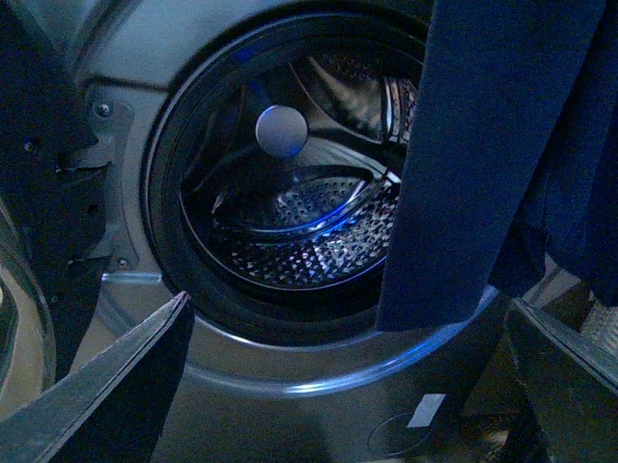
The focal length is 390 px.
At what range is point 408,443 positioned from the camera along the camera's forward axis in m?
0.643

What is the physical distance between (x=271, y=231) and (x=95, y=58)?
1.923 feet

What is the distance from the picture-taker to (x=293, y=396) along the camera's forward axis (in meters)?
0.508

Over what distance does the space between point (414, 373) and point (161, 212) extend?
409 mm

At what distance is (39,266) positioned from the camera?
0.261m

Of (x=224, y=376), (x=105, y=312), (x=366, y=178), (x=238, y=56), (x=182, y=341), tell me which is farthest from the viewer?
(x=366, y=178)

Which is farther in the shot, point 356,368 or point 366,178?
point 366,178

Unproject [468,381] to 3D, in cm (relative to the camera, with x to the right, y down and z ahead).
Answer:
(24.6, 22.2, 58.7)

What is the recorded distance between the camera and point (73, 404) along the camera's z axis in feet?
0.206

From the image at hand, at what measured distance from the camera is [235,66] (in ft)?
1.047

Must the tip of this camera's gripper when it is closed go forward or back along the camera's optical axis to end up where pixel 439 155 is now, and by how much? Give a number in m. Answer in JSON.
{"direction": "forward", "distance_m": 0.137}

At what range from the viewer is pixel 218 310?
17.19 inches

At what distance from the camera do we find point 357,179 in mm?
871

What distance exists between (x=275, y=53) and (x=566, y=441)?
1.071 feet

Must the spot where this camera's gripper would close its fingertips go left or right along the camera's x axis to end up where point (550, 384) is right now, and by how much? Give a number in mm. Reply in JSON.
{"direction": "right", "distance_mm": 42}

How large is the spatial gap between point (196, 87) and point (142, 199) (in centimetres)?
11.3

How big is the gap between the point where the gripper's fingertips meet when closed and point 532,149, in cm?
20.7

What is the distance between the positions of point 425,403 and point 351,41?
520 millimetres

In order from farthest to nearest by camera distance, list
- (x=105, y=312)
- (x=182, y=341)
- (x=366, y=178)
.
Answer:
(x=366, y=178)
(x=105, y=312)
(x=182, y=341)

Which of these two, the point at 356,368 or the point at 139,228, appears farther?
the point at 356,368

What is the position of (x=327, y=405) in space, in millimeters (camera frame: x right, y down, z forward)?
(27, 239, 543)

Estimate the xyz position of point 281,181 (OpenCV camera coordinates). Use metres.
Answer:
(-0.058, -0.120, 0.833)

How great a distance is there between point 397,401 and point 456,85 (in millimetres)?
490

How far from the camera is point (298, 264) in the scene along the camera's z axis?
679 mm

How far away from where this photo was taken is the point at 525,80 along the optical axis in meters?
0.222

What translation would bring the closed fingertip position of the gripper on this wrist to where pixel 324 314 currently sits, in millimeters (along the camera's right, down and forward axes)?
(11, 84, 408)

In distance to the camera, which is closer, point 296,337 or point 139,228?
point 139,228
